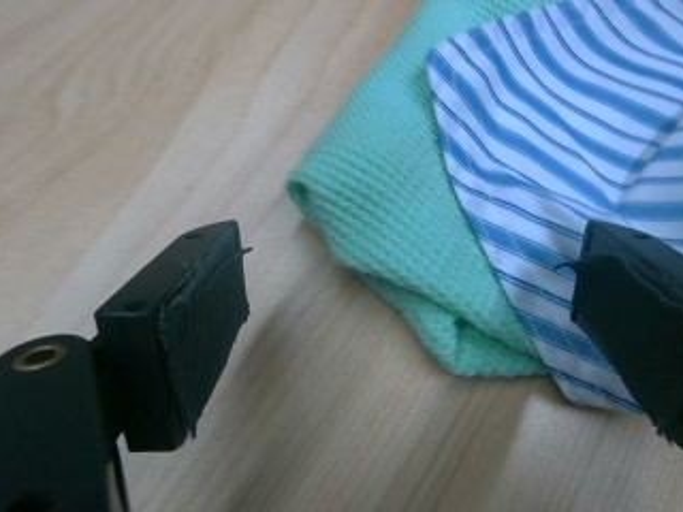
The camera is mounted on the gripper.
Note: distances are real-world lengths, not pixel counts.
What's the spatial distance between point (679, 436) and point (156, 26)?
around 17.5 centimetres
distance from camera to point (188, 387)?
around 7.4 centimetres
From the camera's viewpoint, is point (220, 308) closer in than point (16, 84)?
yes
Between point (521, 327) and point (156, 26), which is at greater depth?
point (156, 26)
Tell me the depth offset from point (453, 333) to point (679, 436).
around -4.0 centimetres
